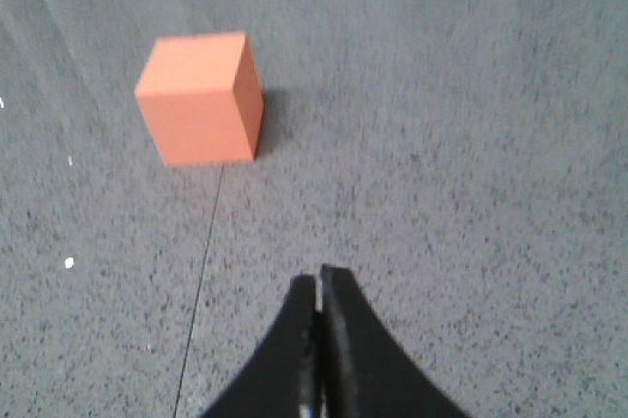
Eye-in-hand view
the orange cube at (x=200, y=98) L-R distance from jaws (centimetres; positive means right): -7
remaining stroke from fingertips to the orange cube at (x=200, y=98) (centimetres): 24
